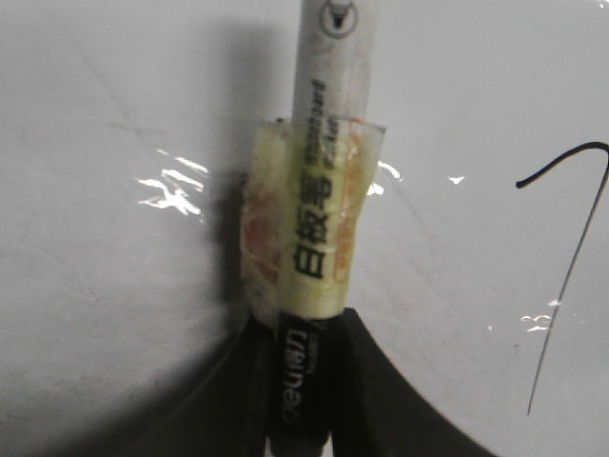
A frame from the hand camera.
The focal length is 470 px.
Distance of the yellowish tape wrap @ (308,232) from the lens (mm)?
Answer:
About 81 millimetres.
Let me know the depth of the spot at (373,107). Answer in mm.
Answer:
About 121 millimetres.
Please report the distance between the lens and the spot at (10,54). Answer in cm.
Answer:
It's about 8.7 centimetres away.
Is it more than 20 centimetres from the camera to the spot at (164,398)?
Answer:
no
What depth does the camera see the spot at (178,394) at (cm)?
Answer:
11.2 centimetres from the camera.
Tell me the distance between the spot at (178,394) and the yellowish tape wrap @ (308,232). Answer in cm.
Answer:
5.9 centimetres
